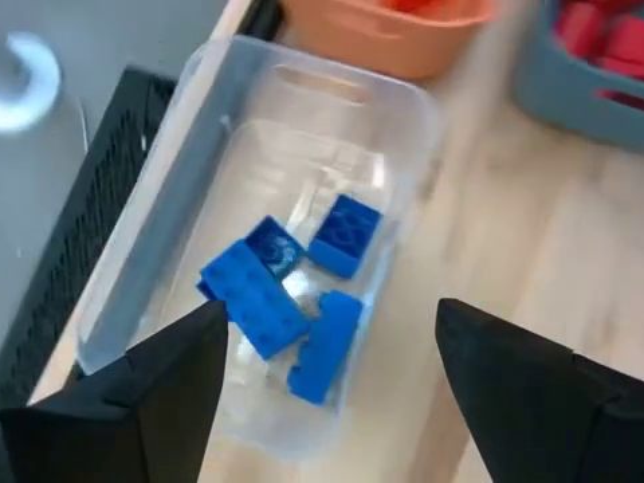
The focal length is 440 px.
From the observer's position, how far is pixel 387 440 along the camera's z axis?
27.2cm

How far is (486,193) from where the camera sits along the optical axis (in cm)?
29.9

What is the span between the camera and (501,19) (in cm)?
32.1

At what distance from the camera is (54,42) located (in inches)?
50.24

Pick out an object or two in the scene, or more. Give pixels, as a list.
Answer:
- teal bin [628,74]
- clear plastic bin [160,220]

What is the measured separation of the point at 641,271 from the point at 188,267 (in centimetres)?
29.4

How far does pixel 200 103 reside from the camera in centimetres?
28.0

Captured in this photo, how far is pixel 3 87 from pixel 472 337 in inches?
58.90

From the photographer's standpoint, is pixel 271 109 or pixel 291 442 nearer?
pixel 291 442

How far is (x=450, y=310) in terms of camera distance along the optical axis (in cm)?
10.1

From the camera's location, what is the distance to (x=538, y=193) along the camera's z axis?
299mm

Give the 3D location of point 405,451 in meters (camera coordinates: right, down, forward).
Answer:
(0.051, 0.130, 0.271)

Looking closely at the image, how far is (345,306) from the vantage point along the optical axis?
0.812ft

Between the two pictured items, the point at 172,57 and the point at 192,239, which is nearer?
the point at 192,239

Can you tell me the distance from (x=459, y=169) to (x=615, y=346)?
0.147m

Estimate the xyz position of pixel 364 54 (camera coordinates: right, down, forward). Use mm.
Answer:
(27, -123, 288)

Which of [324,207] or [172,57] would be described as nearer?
[324,207]

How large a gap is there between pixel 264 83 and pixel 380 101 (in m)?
0.107
